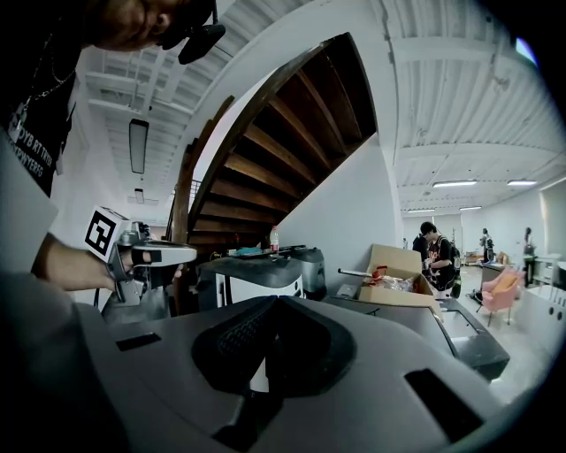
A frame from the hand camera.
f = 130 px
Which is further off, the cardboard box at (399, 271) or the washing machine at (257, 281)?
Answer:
The cardboard box is further away.
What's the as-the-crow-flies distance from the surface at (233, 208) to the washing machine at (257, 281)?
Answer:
Around 42.9 inches, point to point.
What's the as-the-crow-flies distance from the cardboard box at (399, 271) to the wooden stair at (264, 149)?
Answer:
Around 67.2 inches.
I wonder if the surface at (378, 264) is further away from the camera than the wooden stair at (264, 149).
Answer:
Yes.
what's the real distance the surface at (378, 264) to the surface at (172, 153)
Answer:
roughly 123.2 inches
